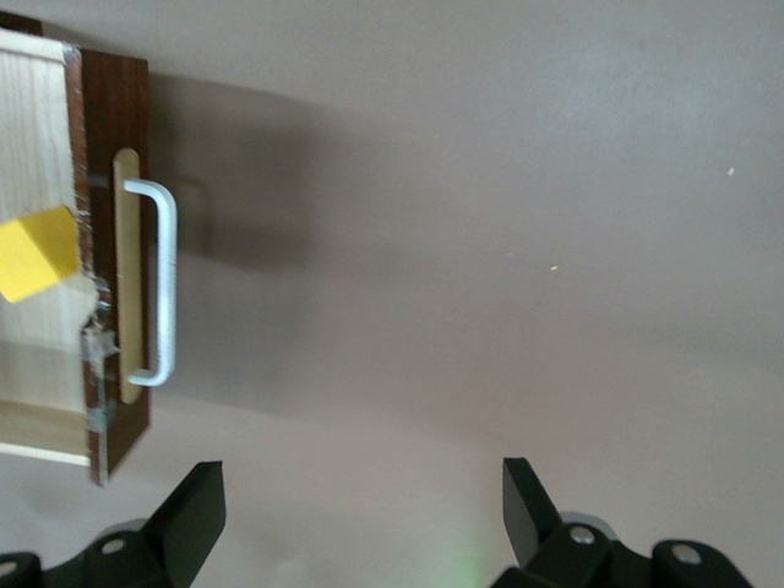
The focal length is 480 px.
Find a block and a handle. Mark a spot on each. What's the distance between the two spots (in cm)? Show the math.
Block: at (41, 254), depth ≈ 32.5 cm
Handle: at (167, 283), depth ≈ 35.2 cm
Gap in the image plane ≈ 7.8 cm
Depth gap = 35.2 - 32.5 = 2.7 cm
Straight-line distance = √(gap in the image plane² + depth gap²) = √(7.8² + 2.7²) = 8.3 cm
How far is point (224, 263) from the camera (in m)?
0.496
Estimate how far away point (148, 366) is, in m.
0.411
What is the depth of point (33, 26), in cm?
42.5
